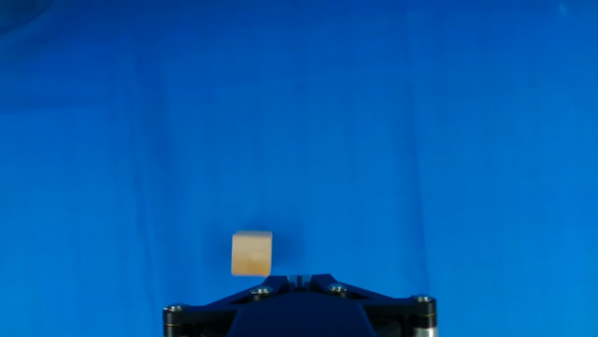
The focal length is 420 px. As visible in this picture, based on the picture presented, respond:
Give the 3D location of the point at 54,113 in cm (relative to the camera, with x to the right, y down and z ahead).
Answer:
(-20.5, -5.0, 35.1)

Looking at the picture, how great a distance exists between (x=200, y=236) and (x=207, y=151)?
72 millimetres

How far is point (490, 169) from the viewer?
35.2cm

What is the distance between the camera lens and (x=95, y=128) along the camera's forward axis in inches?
13.84

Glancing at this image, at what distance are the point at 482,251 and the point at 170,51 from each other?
30.8 centimetres

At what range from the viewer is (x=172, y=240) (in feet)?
1.170

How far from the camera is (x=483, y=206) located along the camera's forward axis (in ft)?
1.161

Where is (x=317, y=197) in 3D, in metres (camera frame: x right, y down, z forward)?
(0.012, 0.019, 0.354)

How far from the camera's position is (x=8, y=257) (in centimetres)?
35.8

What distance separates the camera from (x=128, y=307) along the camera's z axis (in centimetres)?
36.0

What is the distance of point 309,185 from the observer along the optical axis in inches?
13.92

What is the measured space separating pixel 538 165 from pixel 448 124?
3.22 inches

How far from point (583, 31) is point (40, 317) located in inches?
20.24

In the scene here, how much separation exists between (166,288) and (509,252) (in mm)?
291

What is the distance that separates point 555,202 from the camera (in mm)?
353

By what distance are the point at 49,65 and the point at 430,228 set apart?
0.344 metres

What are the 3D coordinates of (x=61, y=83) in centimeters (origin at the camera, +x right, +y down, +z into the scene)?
(-19.9, -7.5, 34.9)

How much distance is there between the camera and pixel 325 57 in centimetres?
34.7
